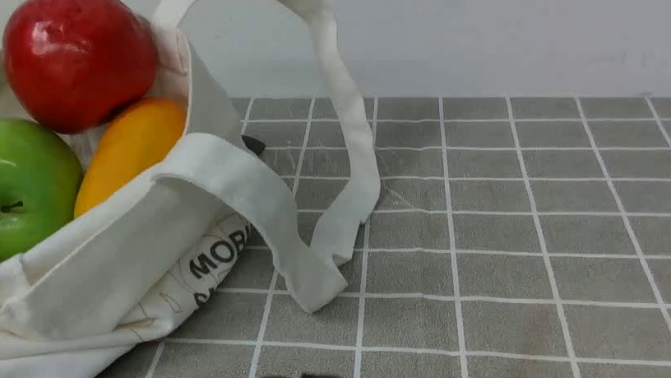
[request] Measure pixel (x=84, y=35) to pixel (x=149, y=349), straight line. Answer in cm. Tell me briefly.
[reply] Straight-line distance, pixel (x=84, y=35) to pixel (x=149, y=349): 17 cm.
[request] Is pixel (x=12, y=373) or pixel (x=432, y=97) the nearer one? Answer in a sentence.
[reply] Of pixel (x=12, y=373) and pixel (x=432, y=97), the lower depth value goes to pixel (x=12, y=373).
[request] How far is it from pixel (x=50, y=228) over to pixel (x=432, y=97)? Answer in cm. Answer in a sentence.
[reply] The real-world distance between pixel (x=50, y=228) and pixel (x=432, y=97) is approximately 32 cm.
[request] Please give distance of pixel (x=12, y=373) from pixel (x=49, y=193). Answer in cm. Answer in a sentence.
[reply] Going straight from pixel (x=12, y=373) to pixel (x=49, y=193) covers 11 cm.
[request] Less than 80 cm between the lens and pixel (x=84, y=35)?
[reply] yes
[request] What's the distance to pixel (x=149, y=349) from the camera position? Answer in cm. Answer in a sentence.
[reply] The distance from the camera to pixel (x=149, y=349) comes out to 35 cm.
